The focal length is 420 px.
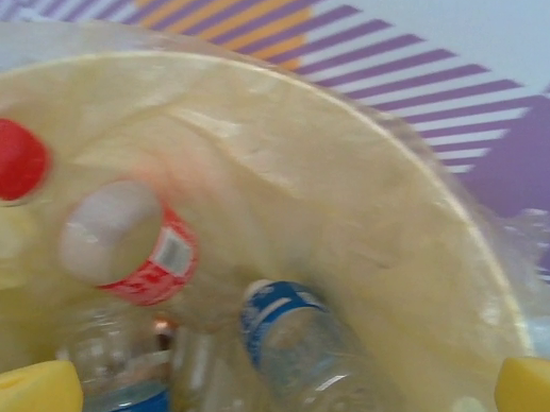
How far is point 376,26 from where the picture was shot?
0.155 metres

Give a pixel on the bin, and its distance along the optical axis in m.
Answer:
(370, 126), 0.178 m

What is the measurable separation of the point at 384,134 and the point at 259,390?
0.238 m

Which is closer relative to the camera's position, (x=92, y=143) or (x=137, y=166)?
(x=92, y=143)

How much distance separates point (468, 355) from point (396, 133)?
0.096 metres

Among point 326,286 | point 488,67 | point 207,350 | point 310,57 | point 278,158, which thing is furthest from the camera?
point 207,350

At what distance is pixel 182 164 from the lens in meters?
0.230

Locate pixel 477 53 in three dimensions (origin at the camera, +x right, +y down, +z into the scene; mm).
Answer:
(70, -53, 145)

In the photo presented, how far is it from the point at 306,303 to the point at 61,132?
171 millimetres

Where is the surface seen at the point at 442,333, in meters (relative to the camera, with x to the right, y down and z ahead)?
(0.073, 0.056, 0.179)

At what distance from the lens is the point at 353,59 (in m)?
0.170

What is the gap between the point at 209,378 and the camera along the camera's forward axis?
1.081 feet

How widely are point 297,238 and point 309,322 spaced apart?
0.053 m

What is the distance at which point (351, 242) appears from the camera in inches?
8.98

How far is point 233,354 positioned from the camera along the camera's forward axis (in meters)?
0.340

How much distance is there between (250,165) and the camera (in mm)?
222

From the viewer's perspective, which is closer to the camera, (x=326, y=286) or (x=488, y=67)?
(x=488, y=67)

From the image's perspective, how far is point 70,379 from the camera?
0.294ft

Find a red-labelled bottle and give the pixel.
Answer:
[131,243]

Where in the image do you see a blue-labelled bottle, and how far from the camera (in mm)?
(312,365), 236 mm
